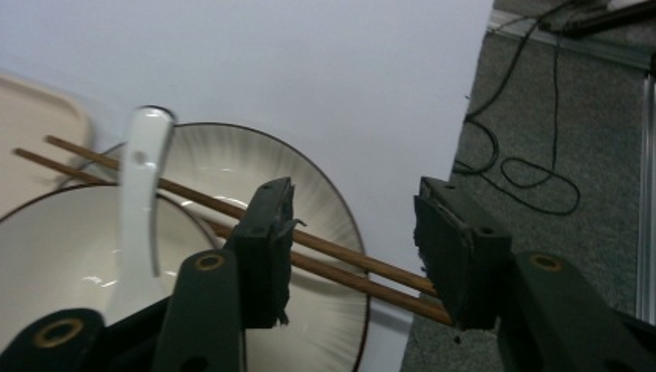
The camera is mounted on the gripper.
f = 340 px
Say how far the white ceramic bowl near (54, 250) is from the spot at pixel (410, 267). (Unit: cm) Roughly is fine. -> 17
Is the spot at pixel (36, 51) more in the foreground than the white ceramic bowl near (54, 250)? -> no
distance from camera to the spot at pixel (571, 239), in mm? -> 831
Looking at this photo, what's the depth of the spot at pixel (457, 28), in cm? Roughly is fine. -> 26
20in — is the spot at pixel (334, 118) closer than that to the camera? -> yes
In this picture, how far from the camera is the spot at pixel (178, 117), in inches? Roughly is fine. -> 9
